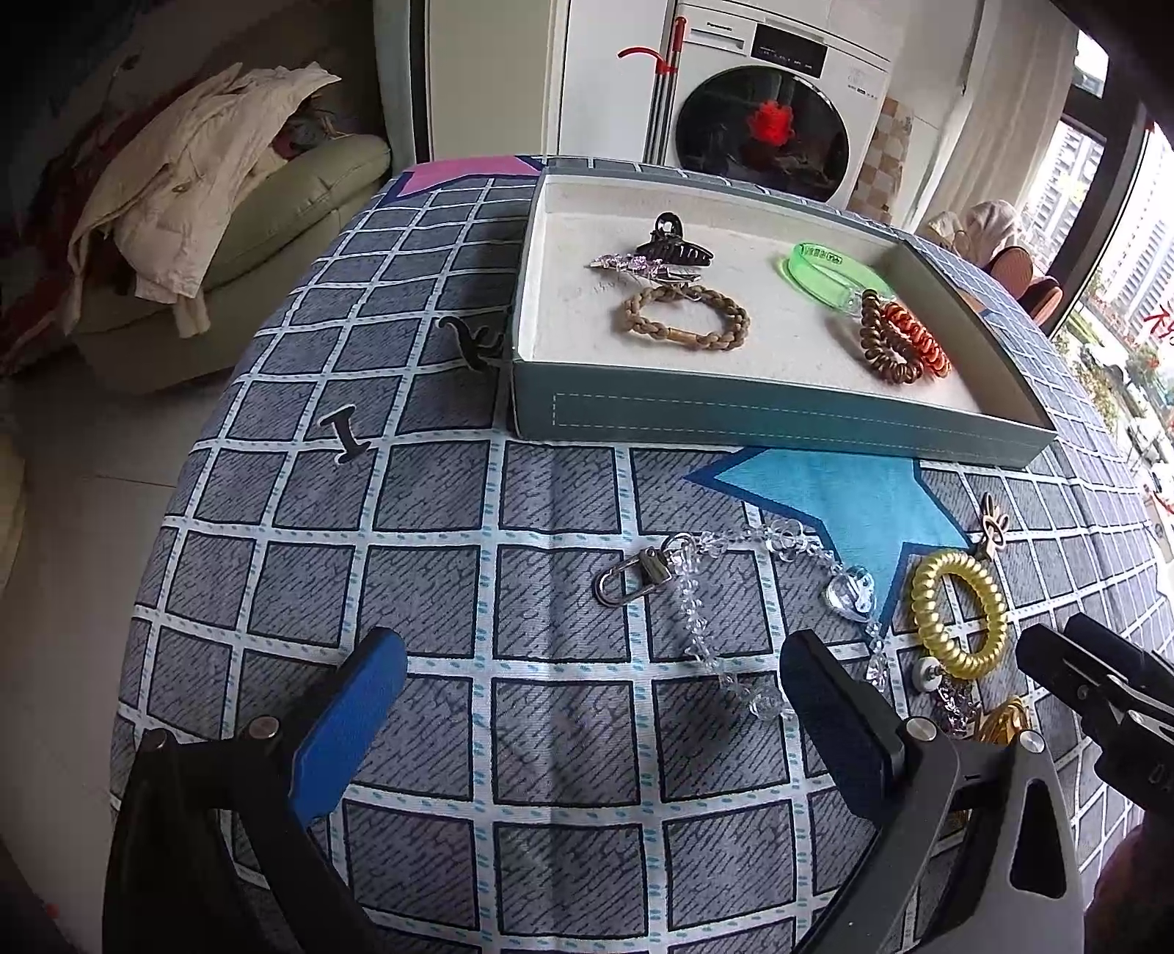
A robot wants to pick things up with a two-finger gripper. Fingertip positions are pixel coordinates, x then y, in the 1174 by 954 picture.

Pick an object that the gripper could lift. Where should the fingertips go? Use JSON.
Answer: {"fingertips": [[670, 371], [729, 290]]}

